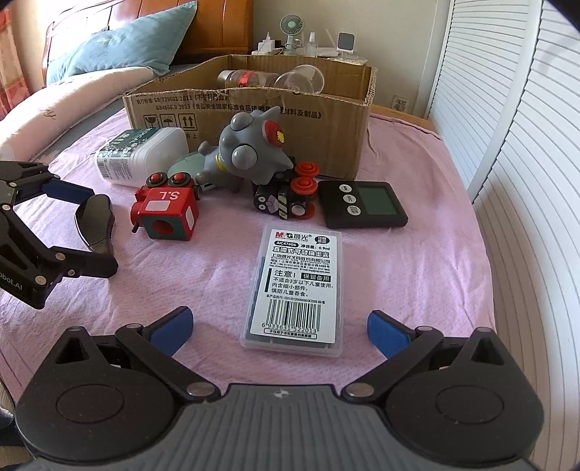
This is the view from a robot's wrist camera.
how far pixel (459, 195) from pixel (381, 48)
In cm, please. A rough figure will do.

About 113 cm.

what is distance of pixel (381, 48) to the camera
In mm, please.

About 919 mm.

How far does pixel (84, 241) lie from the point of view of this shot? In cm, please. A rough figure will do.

About 17 cm.

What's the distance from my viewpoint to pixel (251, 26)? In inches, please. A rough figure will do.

About 34 in.

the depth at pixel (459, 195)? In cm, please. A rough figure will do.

About 24 cm.

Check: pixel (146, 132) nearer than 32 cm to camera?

Yep.

